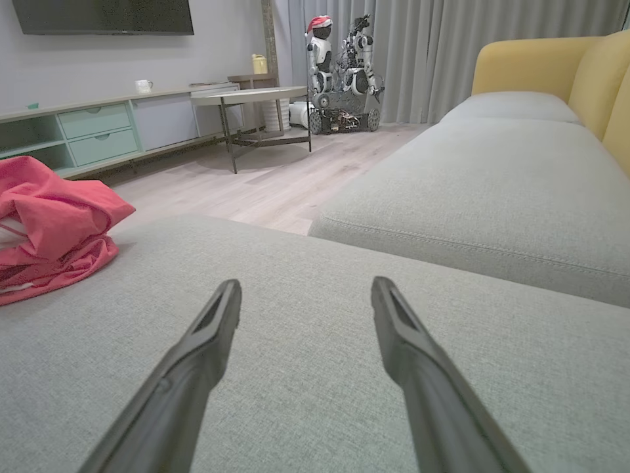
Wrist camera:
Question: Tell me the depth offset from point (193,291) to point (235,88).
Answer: The additional distance from the camera to point (235,88), beyond point (193,291), is 8.1 ft.

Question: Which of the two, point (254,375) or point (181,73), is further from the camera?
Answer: Comparing point (254,375) with point (181,73), the object at greater depth is point (181,73).

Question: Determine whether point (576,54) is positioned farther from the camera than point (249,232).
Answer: Yes.

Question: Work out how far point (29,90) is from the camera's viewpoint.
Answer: Seen from the camera, point (29,90) lies at a depth of 5.8 ft.

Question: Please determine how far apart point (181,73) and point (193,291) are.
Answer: The segment joining point (181,73) and point (193,291) has a length of 9.4 ft.

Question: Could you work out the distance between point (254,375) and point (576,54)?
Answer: Measured in 3D, the distance from point (254,375) to point (576,54) is 8.9 ft.

